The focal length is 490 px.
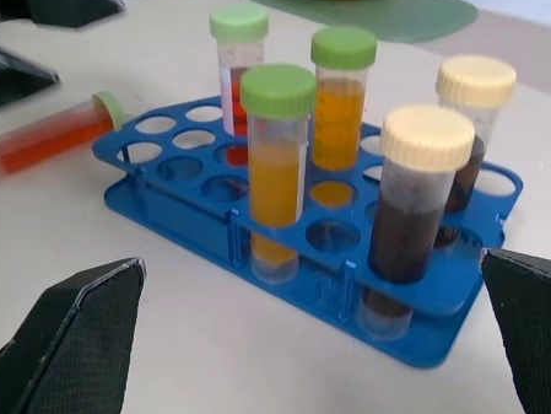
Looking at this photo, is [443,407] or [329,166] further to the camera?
[329,166]

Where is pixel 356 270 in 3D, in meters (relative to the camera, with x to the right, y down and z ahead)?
(0.037, 0.030, 0.223)

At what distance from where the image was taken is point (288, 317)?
0.836ft

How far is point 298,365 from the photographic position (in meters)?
0.23

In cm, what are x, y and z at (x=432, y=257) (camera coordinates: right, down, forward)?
(7.5, 2.4, 23.0)

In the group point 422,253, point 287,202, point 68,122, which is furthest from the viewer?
point 68,122

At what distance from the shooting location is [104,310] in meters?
0.08

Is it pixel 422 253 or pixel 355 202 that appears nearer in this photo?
pixel 422 253

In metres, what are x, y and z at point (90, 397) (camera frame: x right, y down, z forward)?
(-0.028, 0.029, 0.070)

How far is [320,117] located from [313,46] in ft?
0.13

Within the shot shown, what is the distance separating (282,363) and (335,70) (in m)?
0.15

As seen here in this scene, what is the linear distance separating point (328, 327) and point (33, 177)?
0.25m

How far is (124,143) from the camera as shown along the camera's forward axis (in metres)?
0.31

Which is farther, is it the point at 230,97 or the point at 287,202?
the point at 230,97

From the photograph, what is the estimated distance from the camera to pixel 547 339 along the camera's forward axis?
0.08 m

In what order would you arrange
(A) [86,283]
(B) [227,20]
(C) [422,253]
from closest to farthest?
(A) [86,283]
(C) [422,253]
(B) [227,20]

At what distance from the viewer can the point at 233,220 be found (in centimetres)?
25.7

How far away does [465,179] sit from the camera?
0.25 metres

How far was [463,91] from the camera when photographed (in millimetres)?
219

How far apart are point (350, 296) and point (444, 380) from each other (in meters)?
0.06

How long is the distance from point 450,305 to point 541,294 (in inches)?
5.33

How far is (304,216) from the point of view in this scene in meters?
0.25

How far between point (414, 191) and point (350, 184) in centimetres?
9.2
